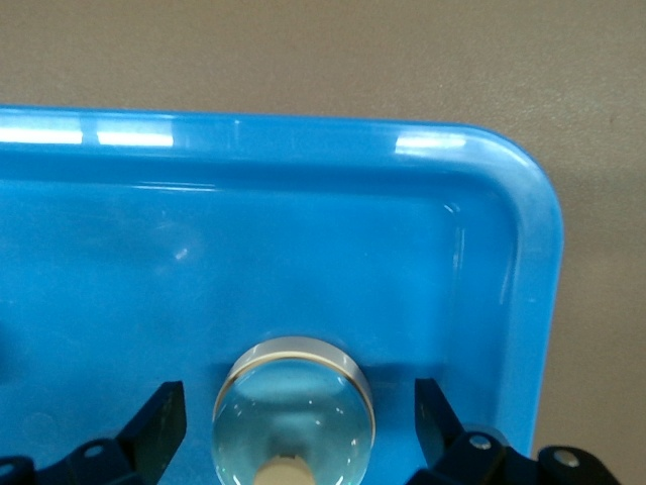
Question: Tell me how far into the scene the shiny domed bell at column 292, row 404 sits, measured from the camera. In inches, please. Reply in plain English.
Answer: The camera depth at the shiny domed bell at column 292, row 404 is 5.2 inches.

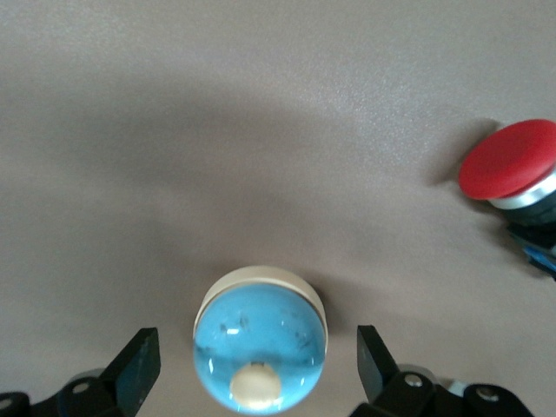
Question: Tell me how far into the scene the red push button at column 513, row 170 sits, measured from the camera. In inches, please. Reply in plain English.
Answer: The camera depth at the red push button at column 513, row 170 is 4.8 inches.

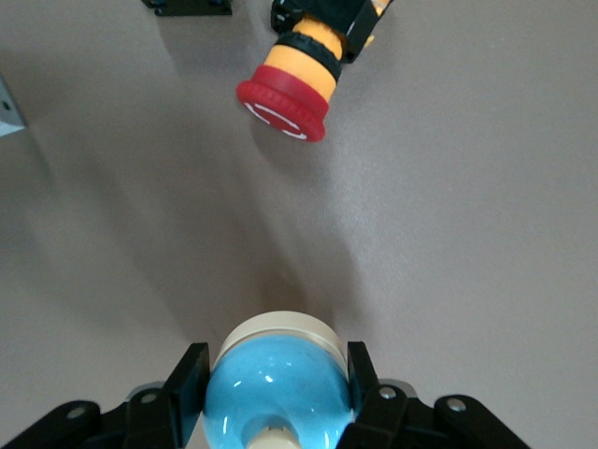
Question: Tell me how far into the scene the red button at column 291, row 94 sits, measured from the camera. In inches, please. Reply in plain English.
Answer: The camera depth at the red button at column 291, row 94 is 5.2 inches.

